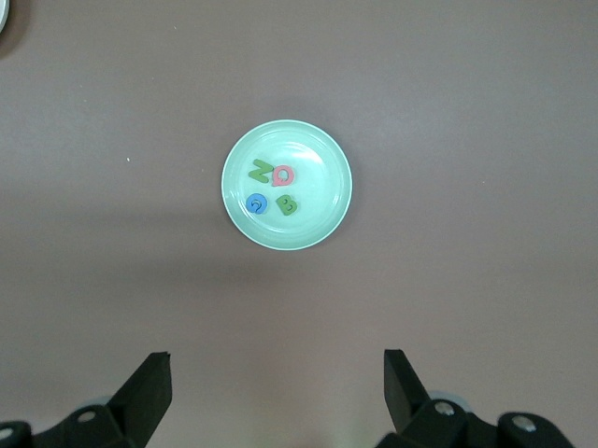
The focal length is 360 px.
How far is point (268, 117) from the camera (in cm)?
55.1
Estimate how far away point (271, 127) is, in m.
0.538
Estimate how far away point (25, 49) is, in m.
0.542
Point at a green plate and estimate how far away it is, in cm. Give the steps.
Location: (287, 184)
Opposite edges: (221, 184), (351, 184)
Apparent size = 351 - 221 = 130 px
Physical size ~ 19.6 cm
Depth = focal length * physical size / apparent size = 360 * 19.6 / 130 = 54.3 cm
